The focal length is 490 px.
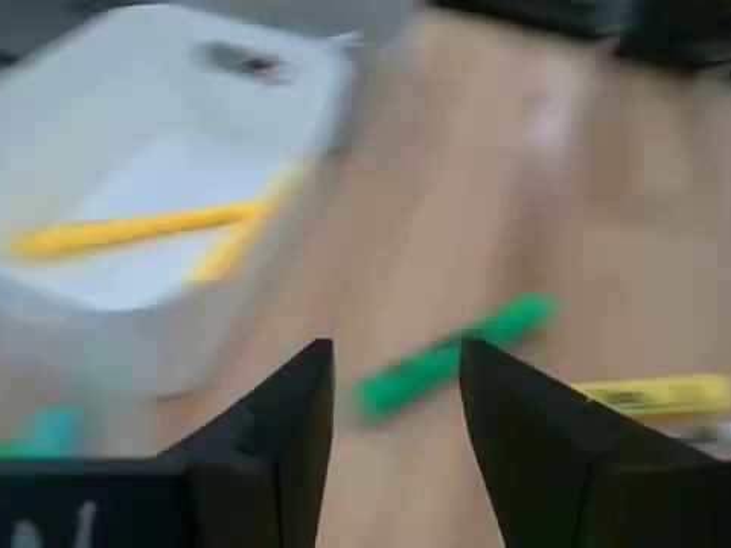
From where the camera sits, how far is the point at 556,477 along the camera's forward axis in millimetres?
65

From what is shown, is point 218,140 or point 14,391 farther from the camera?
point 218,140

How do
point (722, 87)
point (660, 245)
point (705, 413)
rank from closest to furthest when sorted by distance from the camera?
point (705, 413), point (660, 245), point (722, 87)

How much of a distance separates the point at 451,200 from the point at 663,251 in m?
0.138

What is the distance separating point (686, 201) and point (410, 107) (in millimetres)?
210

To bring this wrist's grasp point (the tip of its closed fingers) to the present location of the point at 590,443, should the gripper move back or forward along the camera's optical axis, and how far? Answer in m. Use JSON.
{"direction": "back", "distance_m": 0.048}

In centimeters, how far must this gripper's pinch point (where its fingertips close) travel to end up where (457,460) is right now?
12.5

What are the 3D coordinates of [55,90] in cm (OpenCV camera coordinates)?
(-15.6, -9.2, 24.4)

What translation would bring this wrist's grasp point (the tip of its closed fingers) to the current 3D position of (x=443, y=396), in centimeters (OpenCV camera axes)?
(2.9, 3.8, 12.4)

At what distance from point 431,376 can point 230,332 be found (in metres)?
0.097

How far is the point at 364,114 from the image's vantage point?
1.158 feet

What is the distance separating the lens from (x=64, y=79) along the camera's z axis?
0.810ft

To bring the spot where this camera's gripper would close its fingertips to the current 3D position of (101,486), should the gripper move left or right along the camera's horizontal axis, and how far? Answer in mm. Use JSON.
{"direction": "left", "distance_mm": 26}

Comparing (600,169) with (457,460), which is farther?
(600,169)

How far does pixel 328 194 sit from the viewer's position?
0.312 meters

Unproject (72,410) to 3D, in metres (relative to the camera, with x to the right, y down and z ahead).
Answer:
(-0.125, 0.058, 0.206)

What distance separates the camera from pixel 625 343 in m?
0.266

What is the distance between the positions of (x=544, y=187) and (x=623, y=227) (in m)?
0.057

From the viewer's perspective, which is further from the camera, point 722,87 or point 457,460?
point 722,87

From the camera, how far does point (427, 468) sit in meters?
0.211

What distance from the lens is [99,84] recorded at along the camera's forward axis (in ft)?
0.886

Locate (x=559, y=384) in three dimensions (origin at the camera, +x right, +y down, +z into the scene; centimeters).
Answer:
(3.2, 1.8, 8.1)

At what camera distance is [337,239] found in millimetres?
288

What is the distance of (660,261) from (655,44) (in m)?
0.286

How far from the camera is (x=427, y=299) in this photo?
0.882ft

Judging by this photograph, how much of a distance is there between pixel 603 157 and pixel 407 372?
0.841 feet

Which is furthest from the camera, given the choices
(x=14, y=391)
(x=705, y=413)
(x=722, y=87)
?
(x=722, y=87)
